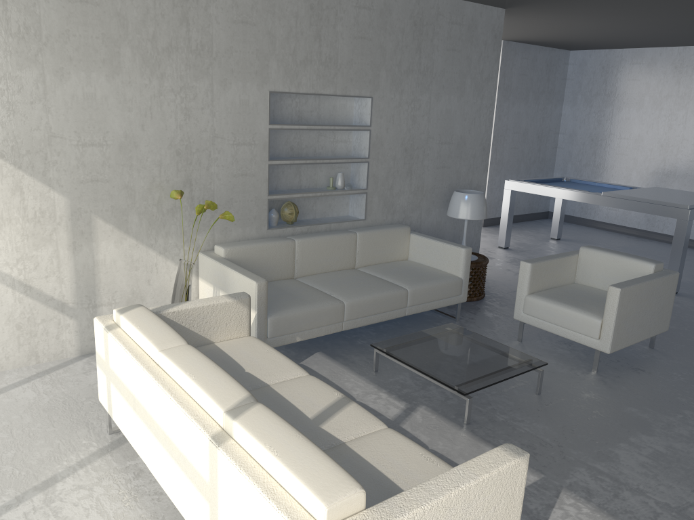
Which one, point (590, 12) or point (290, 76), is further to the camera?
point (590, 12)

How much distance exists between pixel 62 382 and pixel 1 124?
4.80 feet

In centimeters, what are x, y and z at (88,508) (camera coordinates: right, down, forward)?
(-104, 100, 241)

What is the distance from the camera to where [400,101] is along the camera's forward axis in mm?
4907

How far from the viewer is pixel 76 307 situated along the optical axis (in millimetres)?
3705

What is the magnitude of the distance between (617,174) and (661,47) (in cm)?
171

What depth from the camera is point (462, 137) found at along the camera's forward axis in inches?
215

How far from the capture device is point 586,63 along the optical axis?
862 centimetres

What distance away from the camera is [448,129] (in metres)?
5.32

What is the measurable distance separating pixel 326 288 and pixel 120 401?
180 cm

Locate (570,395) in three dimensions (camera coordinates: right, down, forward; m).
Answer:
(1.34, 0.81, 3.58)

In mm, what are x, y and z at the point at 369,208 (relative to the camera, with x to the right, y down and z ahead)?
(188, -424, 4974)

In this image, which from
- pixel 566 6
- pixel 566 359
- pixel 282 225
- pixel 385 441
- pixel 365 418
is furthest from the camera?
pixel 566 6

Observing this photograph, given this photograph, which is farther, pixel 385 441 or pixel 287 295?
pixel 287 295

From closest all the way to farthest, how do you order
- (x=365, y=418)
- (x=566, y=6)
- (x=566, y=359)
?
1. (x=365, y=418)
2. (x=566, y=359)
3. (x=566, y=6)

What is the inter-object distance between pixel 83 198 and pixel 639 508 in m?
3.33

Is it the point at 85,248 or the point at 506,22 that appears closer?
the point at 85,248

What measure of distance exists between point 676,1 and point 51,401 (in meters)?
5.17

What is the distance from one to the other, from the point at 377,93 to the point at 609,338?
2488 millimetres

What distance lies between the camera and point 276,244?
4.21 meters

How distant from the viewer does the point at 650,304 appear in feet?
13.1

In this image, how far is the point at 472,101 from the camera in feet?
17.8

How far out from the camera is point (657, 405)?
11.5 ft
